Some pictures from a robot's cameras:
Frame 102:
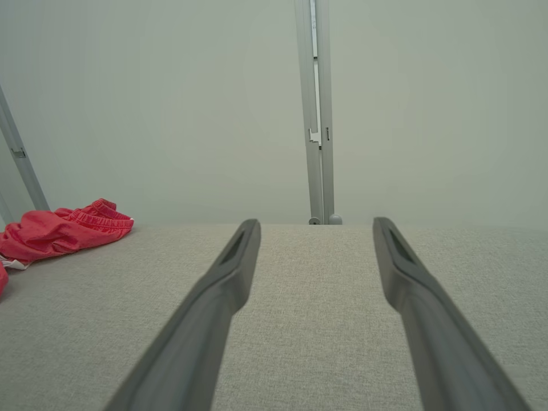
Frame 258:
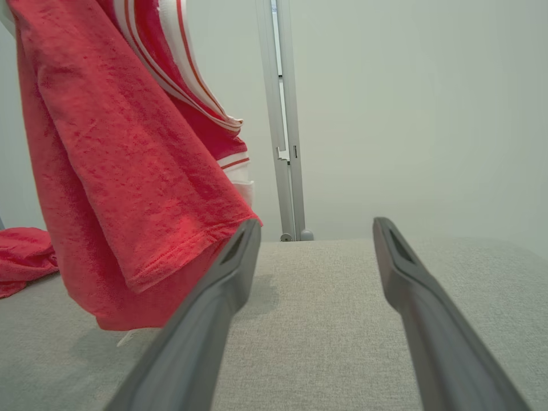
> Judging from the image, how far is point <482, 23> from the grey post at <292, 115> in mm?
515 mm.
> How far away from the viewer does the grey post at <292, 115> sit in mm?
760 mm.
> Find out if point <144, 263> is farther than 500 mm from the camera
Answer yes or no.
No.
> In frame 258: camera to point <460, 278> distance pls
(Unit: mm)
361 mm.
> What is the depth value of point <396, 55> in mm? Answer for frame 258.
666 mm.
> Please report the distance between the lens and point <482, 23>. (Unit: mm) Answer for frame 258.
606 mm.
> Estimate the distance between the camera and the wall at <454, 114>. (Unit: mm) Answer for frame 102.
656 mm.
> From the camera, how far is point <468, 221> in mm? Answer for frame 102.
744 mm.
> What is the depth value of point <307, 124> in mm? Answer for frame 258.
762 mm.
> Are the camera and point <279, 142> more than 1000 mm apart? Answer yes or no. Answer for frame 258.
No.
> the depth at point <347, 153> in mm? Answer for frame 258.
768 mm.
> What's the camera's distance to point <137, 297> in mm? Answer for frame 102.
369 mm.
